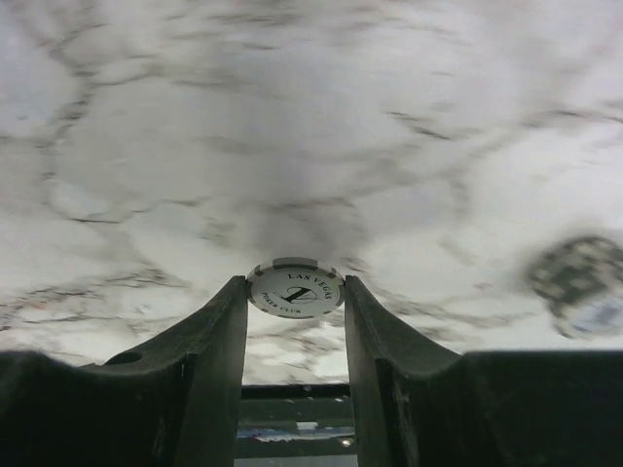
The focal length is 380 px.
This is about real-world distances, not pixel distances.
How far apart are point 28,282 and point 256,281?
112 mm

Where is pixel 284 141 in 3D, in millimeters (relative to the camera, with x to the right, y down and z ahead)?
(-10, -31, 128)

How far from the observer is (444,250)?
170mm

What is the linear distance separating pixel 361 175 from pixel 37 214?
12.4 centimetres

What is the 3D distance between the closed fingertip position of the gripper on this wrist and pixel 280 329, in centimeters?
6.8

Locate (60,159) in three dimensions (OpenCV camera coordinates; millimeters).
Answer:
(-86, -26, 128)

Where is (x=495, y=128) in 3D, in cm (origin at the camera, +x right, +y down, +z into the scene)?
(6.1, -3.6, 12.8)

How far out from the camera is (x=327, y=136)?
0.419 ft

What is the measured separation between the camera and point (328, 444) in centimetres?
33.8

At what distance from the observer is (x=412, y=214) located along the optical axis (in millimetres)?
154

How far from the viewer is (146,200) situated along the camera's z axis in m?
0.142

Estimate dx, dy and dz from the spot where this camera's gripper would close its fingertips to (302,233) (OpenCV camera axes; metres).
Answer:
(0.001, -0.021, 0.008)

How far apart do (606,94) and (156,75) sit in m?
0.141

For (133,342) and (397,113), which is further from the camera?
(133,342)

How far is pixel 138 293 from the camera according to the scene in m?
0.181

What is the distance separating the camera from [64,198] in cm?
14.0

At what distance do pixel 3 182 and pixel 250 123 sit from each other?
0.300 feet

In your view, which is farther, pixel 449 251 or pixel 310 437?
pixel 310 437

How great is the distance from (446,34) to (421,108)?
2.2 centimetres

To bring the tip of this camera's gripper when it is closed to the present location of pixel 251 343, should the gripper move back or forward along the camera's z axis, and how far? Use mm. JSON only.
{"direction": "forward", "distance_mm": 69}

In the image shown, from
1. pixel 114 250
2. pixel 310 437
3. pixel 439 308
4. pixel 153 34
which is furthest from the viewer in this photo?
pixel 310 437

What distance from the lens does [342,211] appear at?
15.1cm

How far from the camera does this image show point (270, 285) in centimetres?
14.5

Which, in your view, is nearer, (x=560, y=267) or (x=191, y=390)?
(x=191, y=390)

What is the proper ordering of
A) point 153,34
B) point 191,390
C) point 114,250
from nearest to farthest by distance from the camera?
point 191,390
point 153,34
point 114,250

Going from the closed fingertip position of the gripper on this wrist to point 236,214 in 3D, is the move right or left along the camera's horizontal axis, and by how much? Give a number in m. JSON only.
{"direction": "left", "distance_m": 0.024}

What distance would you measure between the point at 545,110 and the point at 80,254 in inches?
7.29
